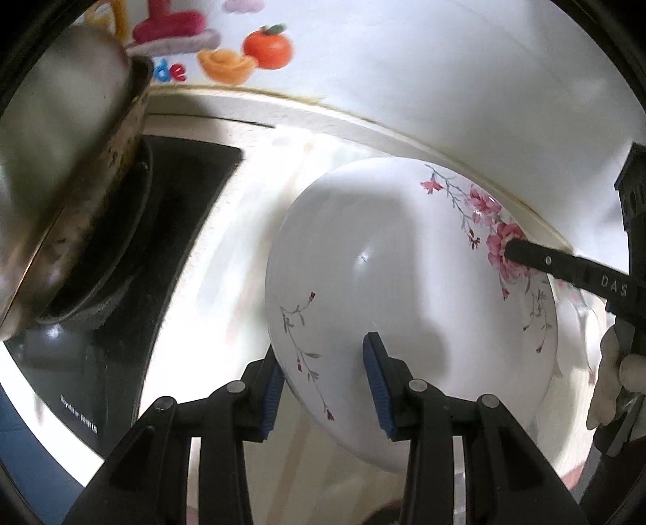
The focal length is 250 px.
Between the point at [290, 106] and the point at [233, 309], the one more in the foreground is the point at [233, 309].
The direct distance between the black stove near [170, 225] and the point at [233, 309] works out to 0.125 m.
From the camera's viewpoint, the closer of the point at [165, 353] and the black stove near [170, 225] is the point at [165, 353].
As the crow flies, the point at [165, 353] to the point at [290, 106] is 0.335 m.
